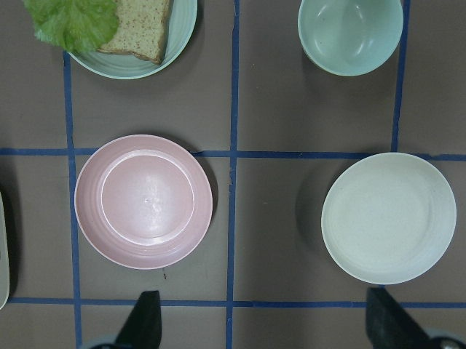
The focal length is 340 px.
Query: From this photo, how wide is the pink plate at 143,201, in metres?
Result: About 0.201 metres.
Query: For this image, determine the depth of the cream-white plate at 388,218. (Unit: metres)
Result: About 0.516 metres.
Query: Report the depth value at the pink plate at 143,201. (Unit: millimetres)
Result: About 513 millimetres.
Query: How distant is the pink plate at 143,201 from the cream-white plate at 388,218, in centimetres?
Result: About 37.5 centimetres.
